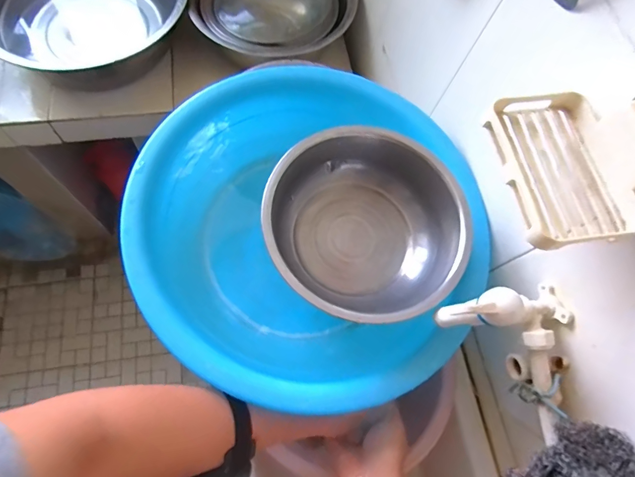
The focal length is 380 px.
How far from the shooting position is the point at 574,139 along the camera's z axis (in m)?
0.339

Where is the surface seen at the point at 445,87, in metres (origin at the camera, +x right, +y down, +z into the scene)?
(0.174, -0.210, 0.547)

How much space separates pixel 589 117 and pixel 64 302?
5.002 feet

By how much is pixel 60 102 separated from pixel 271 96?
0.503m

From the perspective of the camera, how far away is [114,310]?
1.312m

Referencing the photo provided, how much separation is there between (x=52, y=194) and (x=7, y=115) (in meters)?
0.418

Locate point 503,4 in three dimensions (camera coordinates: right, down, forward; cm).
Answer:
(19.5, -24.8, 42.2)

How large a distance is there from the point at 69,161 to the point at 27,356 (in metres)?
0.659

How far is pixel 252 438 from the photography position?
393mm

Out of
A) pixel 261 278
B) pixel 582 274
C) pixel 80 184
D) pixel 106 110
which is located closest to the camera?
pixel 582 274

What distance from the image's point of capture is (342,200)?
0.493 metres

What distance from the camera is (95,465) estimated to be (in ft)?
0.910

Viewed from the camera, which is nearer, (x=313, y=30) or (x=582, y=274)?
(x=582, y=274)

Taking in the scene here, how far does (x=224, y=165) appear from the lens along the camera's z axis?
527 millimetres

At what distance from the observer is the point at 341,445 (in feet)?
1.547

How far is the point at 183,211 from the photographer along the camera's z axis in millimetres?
488

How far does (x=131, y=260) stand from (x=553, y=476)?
0.448 meters

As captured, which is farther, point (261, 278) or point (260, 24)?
point (260, 24)

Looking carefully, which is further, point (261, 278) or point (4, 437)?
point (261, 278)

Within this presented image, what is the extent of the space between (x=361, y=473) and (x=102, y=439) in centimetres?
28.1

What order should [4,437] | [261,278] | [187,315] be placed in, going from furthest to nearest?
[261,278] → [187,315] → [4,437]

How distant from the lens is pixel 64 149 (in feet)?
3.281

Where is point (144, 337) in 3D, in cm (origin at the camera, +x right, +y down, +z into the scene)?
(-59.0, 33.2, 122.9)
